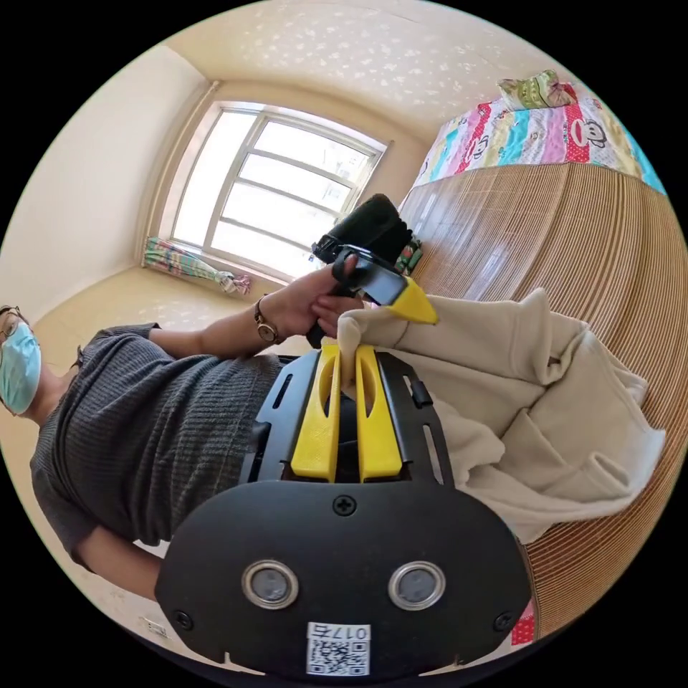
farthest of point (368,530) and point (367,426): point (367,426)
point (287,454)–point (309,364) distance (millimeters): 48
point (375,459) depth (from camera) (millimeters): 61
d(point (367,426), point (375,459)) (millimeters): 14
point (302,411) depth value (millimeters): 77
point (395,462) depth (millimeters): 60
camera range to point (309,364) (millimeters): 101
